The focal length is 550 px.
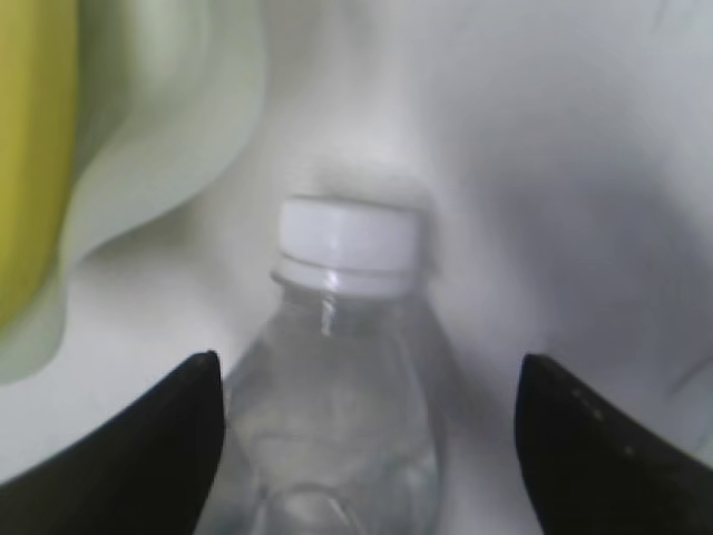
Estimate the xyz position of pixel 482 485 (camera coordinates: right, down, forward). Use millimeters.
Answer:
(35, 67, 155)

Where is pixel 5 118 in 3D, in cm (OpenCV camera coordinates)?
(-7.3, -2.7, 11.4)

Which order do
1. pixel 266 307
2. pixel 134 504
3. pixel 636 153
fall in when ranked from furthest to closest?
pixel 266 307
pixel 636 153
pixel 134 504

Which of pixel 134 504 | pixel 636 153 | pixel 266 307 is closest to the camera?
pixel 134 504

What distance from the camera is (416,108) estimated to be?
0.14 meters

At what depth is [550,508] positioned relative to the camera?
0.335 feet

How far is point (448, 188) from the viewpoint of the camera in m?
0.14

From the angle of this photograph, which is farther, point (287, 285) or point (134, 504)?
point (287, 285)

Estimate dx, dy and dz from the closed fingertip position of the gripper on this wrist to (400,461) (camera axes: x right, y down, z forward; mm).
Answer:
(9, 21, 23)

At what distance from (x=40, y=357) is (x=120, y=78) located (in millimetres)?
87

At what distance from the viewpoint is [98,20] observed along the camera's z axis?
0.457ft

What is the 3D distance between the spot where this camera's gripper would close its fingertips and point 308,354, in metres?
0.03

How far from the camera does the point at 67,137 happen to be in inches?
5.17

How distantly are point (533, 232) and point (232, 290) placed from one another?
0.272 feet

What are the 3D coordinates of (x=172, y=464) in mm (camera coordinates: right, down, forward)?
(-31, 36, 92)

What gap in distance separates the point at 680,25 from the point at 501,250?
0.07m

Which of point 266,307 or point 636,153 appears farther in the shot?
point 266,307

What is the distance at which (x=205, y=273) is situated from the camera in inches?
6.09

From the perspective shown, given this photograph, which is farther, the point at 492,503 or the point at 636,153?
the point at 492,503

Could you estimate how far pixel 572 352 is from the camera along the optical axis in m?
0.14

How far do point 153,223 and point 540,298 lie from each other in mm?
107

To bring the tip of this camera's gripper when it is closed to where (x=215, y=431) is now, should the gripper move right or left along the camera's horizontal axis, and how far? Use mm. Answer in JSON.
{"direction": "left", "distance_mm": 32}

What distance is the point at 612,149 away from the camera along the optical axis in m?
0.13

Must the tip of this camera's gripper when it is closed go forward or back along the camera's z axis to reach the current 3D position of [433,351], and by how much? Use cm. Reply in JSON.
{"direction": "forward", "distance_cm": 3.0}

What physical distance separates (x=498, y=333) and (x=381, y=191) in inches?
1.93

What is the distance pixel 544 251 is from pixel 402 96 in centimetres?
5.4

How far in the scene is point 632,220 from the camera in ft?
0.45
